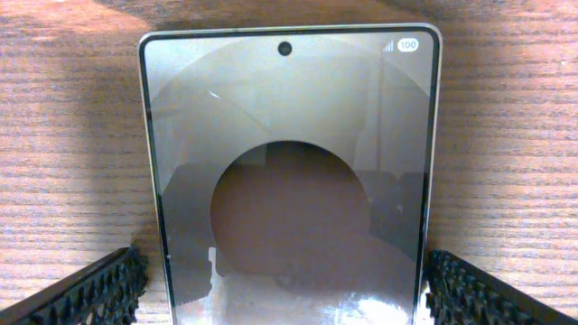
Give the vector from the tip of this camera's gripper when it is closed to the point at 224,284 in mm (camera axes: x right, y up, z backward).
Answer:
(-21, -6, -1)

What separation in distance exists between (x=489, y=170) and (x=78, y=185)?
13.0 cm

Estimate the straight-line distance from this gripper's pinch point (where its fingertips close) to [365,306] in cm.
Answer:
2.9

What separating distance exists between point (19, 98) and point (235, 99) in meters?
0.068

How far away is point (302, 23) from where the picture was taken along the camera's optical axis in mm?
82

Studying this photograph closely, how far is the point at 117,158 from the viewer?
9.1cm

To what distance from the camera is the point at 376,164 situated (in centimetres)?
8.5

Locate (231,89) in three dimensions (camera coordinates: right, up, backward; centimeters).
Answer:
(-1.6, 2.0, -7.9)

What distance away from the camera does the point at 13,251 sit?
0.326 ft

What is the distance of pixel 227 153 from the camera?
3.33 inches

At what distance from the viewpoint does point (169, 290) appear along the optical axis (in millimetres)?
98

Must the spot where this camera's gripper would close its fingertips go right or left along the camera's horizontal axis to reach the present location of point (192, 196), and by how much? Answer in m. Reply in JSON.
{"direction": "left", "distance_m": 0.029}

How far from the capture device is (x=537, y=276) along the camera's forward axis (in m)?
0.097

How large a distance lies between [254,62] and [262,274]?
0.214 ft

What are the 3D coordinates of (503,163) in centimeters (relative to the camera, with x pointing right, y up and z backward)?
(6.5, 0.0, -8.9)

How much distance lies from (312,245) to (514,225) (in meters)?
0.066

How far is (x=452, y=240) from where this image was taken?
95 mm

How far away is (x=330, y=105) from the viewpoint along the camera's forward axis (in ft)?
0.263

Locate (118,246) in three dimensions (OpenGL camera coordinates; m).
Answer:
(-0.058, -0.028, -0.098)

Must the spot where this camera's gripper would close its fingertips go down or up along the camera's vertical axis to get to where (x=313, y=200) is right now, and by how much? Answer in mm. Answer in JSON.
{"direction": "up", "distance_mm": 22}

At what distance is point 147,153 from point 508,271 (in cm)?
12.4

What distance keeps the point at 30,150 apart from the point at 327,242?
9.8 centimetres
